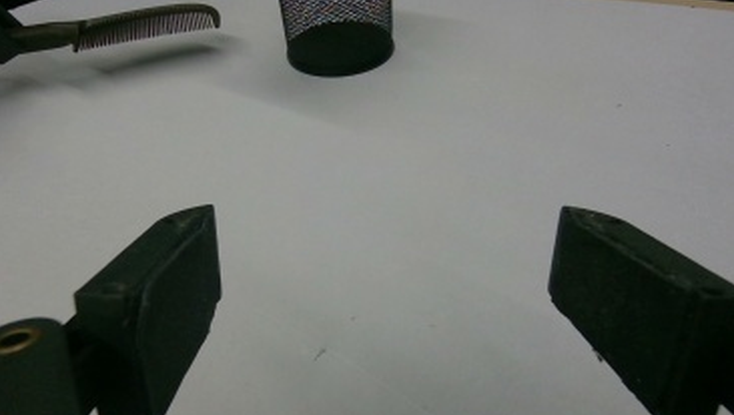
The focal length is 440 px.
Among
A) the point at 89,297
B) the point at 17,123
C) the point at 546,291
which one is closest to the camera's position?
the point at 89,297

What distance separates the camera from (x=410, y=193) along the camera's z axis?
0.731ft

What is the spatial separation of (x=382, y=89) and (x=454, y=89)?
48 millimetres

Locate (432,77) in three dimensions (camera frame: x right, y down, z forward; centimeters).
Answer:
(4.5, -9.0, 30.2)

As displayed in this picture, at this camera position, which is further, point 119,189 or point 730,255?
point 119,189

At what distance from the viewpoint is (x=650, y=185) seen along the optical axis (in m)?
0.22

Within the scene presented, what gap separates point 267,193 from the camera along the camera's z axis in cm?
22.8

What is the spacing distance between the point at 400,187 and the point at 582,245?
141 millimetres

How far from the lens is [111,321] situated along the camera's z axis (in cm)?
5.9

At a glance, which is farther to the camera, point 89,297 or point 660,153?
point 660,153

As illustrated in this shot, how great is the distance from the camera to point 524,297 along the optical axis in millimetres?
177

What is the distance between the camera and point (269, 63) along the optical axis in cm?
33.1

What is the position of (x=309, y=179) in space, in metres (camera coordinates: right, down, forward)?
(-0.031, -0.015, 0.234)

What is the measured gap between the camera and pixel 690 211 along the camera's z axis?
20.5 centimetres

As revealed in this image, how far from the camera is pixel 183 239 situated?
7.6 centimetres

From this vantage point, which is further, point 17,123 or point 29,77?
point 29,77

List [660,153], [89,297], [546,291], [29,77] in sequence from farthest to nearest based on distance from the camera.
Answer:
[29,77] > [660,153] > [546,291] > [89,297]

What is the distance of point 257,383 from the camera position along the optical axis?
158 millimetres

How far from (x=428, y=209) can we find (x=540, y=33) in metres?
0.21

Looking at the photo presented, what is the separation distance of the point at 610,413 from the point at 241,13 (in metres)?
0.42

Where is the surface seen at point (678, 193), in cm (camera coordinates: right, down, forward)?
(14.9, -0.7, 21.3)

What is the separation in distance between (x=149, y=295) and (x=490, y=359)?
131 mm
